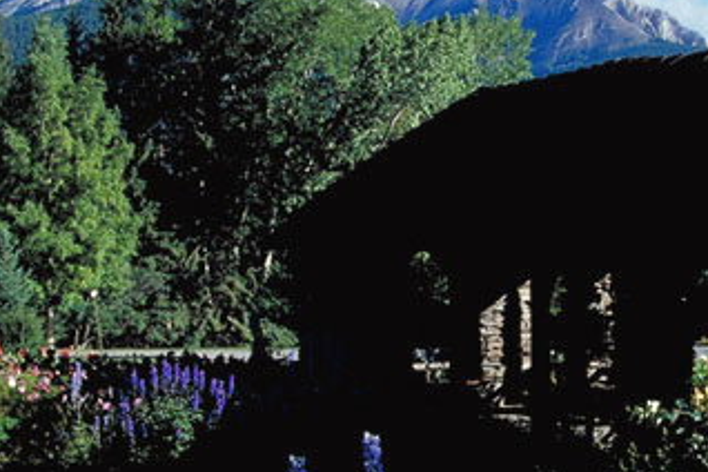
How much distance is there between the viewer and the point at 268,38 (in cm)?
3586

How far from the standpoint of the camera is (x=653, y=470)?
23.0 ft

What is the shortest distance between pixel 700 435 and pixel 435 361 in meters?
15.1

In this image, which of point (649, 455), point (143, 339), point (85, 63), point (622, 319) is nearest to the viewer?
point (649, 455)

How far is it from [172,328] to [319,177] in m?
7.48

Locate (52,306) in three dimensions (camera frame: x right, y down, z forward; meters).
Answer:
(-8.78, 2.04, 30.00)

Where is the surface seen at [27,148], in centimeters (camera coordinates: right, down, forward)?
(-937, -256, 2958)

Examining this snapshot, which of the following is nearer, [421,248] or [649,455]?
[649,455]

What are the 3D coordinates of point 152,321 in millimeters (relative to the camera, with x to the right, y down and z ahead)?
(-6357, 2713, 32290)

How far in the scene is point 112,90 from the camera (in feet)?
132

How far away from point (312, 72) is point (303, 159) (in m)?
3.54

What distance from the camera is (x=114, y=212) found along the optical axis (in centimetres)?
3071

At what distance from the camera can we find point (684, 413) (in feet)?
25.0

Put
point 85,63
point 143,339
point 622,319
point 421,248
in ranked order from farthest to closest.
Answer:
point 85,63
point 143,339
point 421,248
point 622,319

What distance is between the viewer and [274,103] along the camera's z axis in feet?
119

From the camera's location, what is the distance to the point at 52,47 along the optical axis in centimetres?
3265

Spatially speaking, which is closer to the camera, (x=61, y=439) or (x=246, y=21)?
(x=61, y=439)

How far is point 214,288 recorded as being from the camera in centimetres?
3385

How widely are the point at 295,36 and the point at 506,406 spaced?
2485 centimetres

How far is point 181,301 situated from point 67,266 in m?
5.06

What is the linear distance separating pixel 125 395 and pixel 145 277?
72.7ft

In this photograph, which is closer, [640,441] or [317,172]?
[640,441]

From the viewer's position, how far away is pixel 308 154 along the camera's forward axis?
35.9 metres
